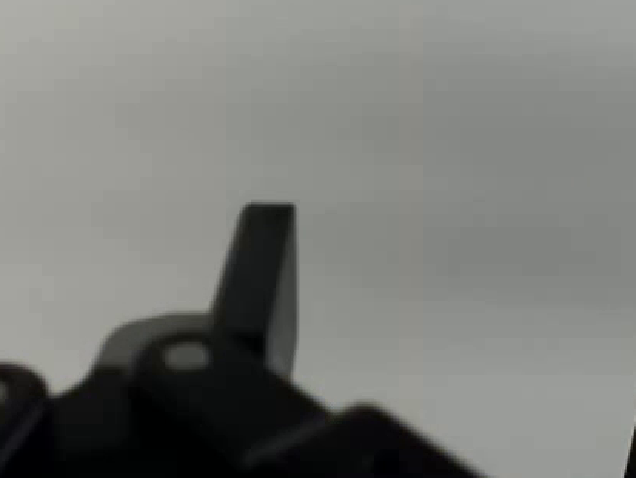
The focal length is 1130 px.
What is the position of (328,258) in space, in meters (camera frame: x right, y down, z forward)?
(0.004, 0.007, 0.431)

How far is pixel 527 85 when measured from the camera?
1.344 ft

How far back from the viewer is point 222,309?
130 mm

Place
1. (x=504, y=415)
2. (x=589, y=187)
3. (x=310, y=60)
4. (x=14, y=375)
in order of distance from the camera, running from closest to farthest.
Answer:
(x=14, y=375)
(x=310, y=60)
(x=589, y=187)
(x=504, y=415)

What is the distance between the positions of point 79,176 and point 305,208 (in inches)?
3.23

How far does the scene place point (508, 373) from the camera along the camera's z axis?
46.3 centimetres

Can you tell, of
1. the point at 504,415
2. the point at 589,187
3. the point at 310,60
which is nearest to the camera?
the point at 310,60

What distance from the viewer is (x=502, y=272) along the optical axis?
443mm

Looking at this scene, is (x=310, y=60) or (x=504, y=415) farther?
(x=504, y=415)

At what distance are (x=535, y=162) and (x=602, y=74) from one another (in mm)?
42

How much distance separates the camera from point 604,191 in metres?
0.433

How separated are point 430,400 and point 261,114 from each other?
14.2 centimetres

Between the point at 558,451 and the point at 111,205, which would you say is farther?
the point at 558,451

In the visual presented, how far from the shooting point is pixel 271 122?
404 mm

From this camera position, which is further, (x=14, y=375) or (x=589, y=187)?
(x=589, y=187)

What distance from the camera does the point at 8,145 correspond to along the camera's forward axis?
0.397 meters

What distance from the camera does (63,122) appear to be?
39.6 centimetres

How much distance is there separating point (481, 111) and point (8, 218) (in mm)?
174

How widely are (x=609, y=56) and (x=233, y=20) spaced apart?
0.139 m

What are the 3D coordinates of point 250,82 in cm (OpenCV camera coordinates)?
(-2.4, -5.5, 39.7)

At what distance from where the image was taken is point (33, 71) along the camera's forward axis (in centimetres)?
38.7

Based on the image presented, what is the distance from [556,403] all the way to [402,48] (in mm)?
170

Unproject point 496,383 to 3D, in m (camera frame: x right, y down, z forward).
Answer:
(0.073, 0.058, 0.465)
